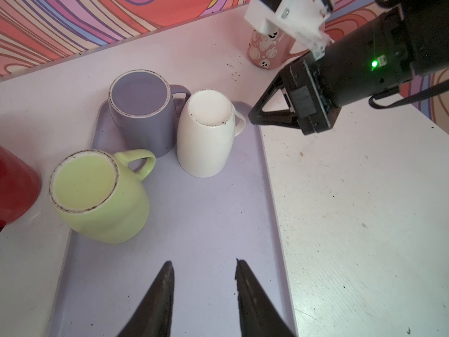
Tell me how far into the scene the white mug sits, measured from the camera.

Approx. 0.22 m

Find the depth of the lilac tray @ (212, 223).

Approx. 0.26 m

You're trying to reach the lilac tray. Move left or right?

Right

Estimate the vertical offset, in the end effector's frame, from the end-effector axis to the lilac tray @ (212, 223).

Down 0.10 m

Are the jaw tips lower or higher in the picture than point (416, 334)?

Higher

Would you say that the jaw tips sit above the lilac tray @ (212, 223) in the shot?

No

